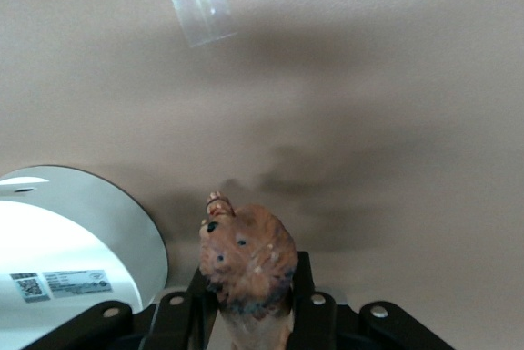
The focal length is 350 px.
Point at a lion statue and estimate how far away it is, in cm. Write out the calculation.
Position in the image: (247, 267)
Opposite edges: (201, 272), (295, 272)
Size in the image = 295 - 201 = 94 px
Actual size ≈ 3.4 cm
Depth = focal length · actual size / size in the image = 350 · 3.4 / 94 = 12.7 cm
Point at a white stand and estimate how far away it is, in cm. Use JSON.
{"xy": [65, 254], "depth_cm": 17.0}
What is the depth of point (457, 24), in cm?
15.3
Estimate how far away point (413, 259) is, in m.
0.199
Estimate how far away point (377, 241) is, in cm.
19.6
